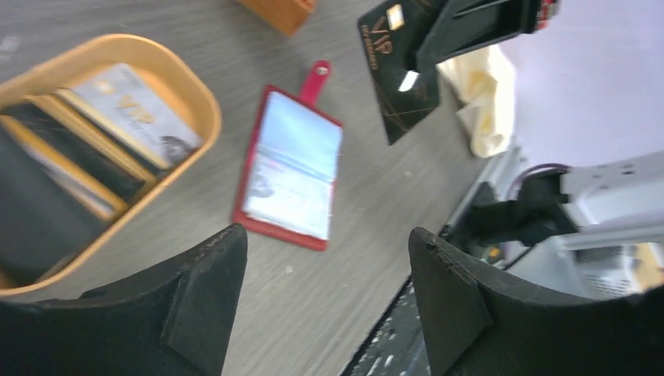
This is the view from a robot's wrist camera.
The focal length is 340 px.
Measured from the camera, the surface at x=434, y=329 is 109mm away.
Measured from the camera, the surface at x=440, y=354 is 104mm away.
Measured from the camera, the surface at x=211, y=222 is 291mm away.
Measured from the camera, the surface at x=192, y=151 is 284mm away.
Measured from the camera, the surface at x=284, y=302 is 314mm away.
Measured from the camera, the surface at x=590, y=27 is 584mm away.
